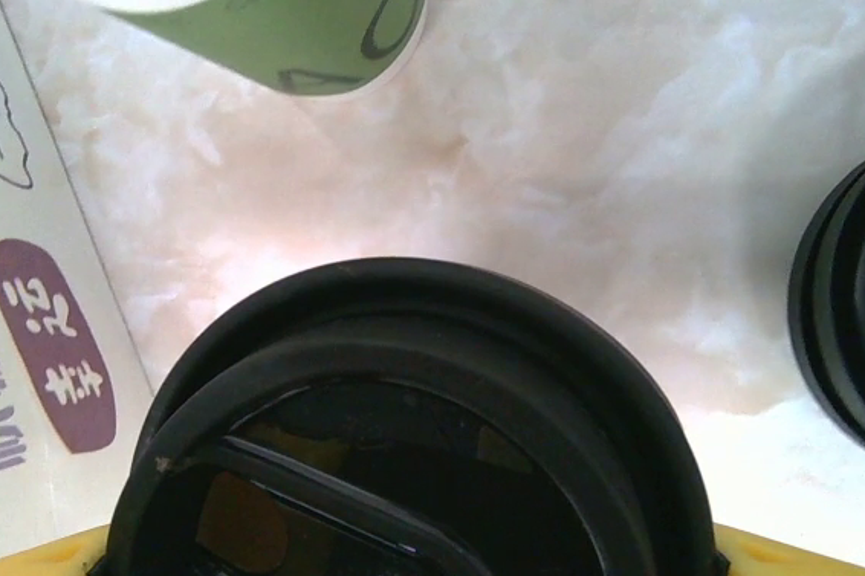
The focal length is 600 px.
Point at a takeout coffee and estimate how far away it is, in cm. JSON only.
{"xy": [410, 431], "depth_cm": 7.3}
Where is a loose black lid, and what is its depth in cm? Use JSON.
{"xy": [855, 324], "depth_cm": 13.1}
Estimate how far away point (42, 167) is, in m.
0.22
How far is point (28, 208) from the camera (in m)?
0.20
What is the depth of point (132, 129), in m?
0.22
